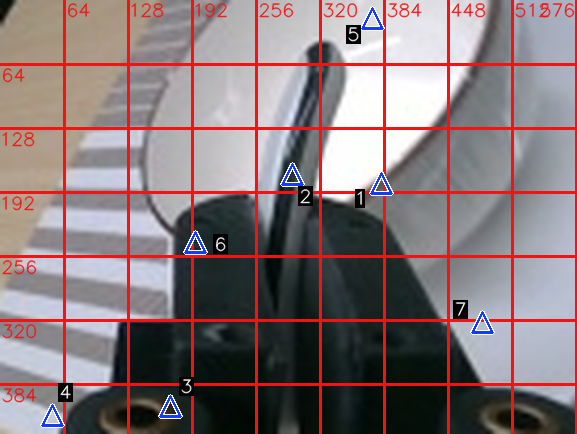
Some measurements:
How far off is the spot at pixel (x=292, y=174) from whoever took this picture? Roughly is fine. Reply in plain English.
The depth is 103 millimetres.
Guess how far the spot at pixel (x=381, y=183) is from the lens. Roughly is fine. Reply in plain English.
Roughly 208 millimetres.
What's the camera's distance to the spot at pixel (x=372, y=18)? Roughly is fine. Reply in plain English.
Depth: 281 millimetres.
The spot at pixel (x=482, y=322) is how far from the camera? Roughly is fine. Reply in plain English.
I'd say 251 millimetres.
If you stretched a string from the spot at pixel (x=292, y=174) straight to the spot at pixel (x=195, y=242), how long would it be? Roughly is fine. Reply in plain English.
It's about 14 millimetres.
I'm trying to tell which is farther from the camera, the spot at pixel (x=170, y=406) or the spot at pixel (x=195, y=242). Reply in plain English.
The spot at pixel (x=195, y=242) is further.
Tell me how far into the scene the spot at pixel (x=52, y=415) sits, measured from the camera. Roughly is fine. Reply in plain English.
Close to 349 millimetres.
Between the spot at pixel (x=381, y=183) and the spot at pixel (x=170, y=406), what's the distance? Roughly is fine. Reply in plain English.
Just about 140 millimetres.
